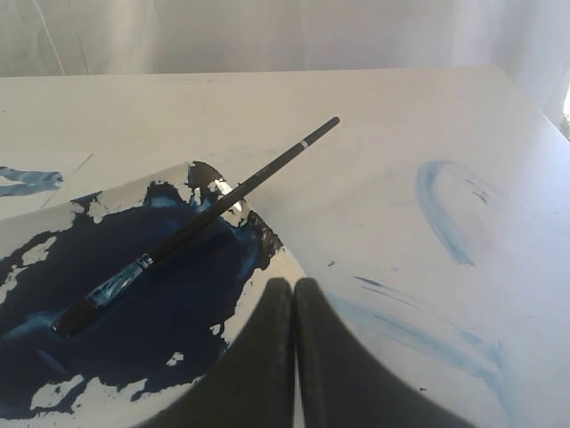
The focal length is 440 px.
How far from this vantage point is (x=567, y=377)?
26.2 cm

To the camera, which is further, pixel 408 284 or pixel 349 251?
pixel 349 251

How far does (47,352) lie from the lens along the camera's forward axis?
0.293 meters

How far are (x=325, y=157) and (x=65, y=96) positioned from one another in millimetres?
436

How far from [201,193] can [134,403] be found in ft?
0.655

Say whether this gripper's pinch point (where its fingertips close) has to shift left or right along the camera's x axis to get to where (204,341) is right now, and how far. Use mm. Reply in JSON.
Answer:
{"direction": "left", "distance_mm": 55}

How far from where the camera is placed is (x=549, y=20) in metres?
0.664

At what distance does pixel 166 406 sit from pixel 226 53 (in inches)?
25.07

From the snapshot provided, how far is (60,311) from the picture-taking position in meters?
0.320

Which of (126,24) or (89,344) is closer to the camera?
(89,344)

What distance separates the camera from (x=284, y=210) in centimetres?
41.1

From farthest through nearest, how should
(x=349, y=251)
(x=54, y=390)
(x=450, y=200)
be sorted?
(x=450, y=200) → (x=349, y=251) → (x=54, y=390)

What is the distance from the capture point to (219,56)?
77.8 cm

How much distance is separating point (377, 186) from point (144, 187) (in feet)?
0.744

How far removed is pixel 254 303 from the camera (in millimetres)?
314

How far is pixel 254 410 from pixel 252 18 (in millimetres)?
752

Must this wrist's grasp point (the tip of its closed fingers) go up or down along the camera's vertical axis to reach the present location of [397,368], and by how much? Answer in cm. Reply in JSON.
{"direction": "down", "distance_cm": 7.4}

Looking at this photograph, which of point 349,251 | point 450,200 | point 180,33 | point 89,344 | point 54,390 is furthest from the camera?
point 180,33

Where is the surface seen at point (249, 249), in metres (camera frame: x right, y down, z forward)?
(-0.028, 0.044, 0.355)

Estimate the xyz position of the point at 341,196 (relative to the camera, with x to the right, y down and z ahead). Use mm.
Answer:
(55, 2, 424)

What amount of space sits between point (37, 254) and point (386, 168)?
33.4cm

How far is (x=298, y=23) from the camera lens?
74.1cm

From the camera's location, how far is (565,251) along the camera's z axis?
0.346 meters

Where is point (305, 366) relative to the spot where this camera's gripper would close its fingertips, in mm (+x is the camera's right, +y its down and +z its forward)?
(2, -3, -41)

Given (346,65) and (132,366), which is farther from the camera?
(346,65)

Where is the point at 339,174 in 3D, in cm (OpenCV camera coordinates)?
(5.8, -2.1, 45.6)

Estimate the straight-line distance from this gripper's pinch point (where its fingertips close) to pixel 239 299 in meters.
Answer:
0.206
